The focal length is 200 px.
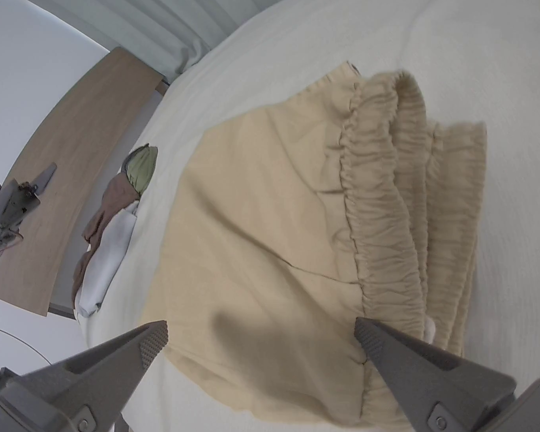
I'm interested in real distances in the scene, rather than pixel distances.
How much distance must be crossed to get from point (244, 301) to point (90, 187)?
1.06 meters

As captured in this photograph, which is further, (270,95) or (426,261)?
(270,95)

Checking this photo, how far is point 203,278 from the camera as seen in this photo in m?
0.14

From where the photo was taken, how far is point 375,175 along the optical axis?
0.285ft

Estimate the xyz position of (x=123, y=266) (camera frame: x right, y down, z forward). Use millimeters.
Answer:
(-291, 99, 343)

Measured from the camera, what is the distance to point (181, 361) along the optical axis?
13.7 centimetres

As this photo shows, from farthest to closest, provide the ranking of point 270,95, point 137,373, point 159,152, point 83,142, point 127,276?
point 83,142 → point 159,152 → point 127,276 → point 270,95 → point 137,373

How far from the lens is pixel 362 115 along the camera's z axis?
90mm

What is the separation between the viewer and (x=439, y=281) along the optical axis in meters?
0.08

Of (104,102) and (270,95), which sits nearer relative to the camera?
(270,95)

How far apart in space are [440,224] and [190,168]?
0.736 feet

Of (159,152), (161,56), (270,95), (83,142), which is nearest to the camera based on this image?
(270,95)

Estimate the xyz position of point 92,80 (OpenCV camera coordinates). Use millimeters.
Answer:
(-964, -756, 762)

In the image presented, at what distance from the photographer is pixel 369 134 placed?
0.09 meters

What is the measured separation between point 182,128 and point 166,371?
487 mm

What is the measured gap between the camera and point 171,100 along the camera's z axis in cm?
79.5

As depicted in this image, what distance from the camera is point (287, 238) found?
12.6 cm

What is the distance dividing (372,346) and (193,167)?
0.709ft

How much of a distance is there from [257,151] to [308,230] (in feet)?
0.28

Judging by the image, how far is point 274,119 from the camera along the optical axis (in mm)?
174

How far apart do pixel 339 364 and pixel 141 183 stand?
53.3cm

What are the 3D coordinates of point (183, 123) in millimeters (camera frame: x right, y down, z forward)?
(-220, -239, 475)

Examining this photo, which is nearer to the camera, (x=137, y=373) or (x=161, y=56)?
(x=137, y=373)
